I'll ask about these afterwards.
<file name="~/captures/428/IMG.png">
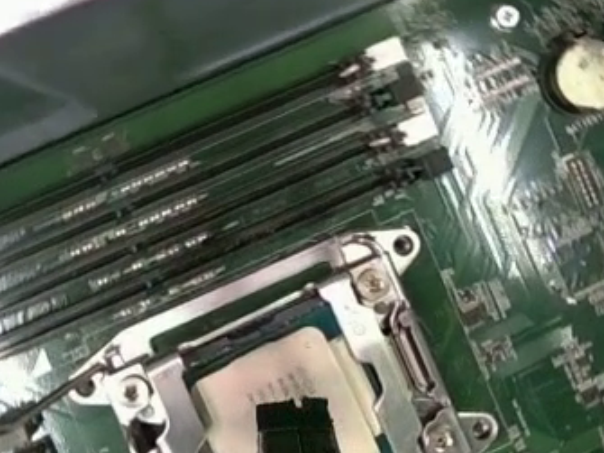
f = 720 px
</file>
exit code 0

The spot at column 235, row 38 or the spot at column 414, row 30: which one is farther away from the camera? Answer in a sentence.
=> The spot at column 414, row 30, it's more distant.
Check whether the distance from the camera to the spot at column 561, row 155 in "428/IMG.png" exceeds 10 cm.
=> yes
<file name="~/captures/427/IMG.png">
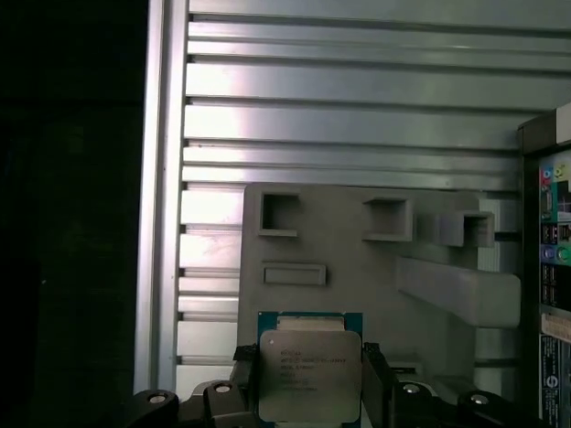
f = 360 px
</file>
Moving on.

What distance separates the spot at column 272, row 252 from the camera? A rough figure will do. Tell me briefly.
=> Estimated at 33 cm.
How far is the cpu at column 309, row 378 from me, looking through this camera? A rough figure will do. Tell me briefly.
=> Estimated at 15 cm.
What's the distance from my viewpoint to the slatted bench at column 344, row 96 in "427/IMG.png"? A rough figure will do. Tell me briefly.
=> Around 34 cm.
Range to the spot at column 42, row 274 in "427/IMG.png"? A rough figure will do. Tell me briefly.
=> About 115 cm from the camera.
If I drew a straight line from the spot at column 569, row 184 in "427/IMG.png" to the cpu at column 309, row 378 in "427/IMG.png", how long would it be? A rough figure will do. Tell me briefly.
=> About 28 cm apart.
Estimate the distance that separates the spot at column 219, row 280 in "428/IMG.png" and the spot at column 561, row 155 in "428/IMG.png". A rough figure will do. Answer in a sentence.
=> It comes to 10 cm.
